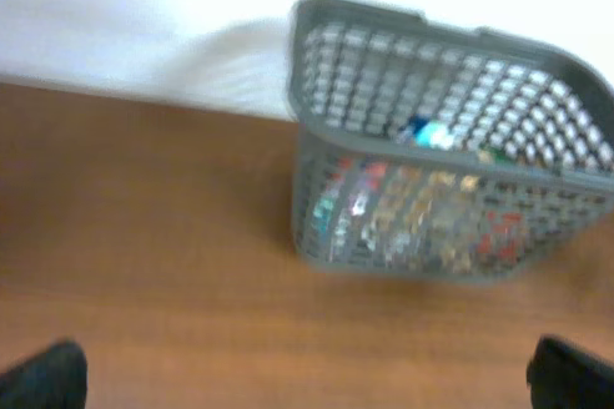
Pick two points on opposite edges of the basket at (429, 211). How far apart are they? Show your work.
Actual size ≈ 35.9 cm
Edge pixels: (471, 280), (494, 33)
Apparent size = √((494 - 471)² + (280 - 33)²) = 248 px
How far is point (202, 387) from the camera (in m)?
0.45
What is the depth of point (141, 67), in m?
0.70
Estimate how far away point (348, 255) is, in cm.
54.4
